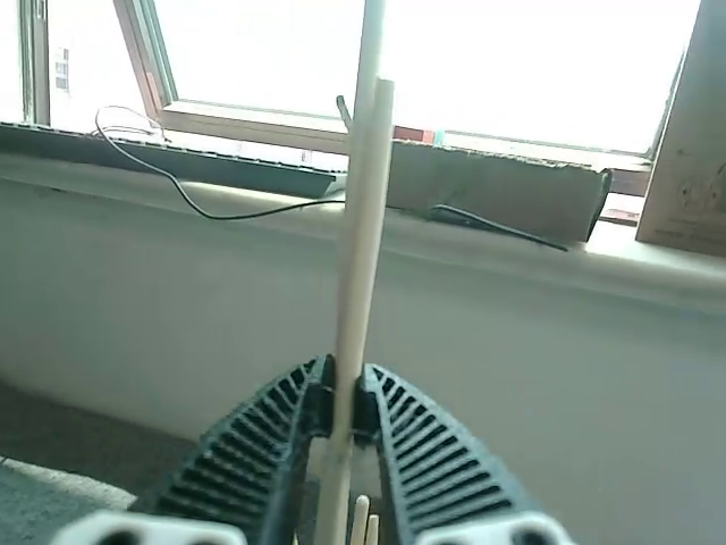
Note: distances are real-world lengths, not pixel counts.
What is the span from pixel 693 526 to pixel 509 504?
44.0 centimetres

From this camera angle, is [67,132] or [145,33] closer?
[67,132]

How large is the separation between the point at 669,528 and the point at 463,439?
0.43m

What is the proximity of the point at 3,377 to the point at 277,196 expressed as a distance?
456 millimetres

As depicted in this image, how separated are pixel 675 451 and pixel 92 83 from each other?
845 mm

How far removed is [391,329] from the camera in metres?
0.46

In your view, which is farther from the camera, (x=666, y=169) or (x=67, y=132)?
(x=67, y=132)

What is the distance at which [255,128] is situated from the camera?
2.710ft

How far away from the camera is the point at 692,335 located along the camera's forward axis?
38.2 cm

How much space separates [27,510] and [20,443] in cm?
10.7

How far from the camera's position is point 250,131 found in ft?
2.73

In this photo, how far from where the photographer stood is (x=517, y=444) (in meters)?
0.44

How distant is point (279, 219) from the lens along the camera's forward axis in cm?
41.9

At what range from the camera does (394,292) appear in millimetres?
447

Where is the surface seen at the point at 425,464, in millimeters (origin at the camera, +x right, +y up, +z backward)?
(9, -34, -90)

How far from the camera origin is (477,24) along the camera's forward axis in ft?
2.22

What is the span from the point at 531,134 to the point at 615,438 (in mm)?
441

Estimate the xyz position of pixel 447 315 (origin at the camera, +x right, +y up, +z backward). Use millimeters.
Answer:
(62, -36, -438)

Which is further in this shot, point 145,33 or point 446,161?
point 145,33

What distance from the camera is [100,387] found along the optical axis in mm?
574

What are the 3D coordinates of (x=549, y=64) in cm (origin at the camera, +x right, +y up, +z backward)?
(22.7, 27.3, -67.0)

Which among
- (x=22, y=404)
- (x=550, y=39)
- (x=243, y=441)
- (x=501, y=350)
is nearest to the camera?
(x=243, y=441)

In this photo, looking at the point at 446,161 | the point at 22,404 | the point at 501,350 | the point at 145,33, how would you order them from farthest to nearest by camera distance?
the point at 145,33
the point at 22,404
the point at 501,350
the point at 446,161
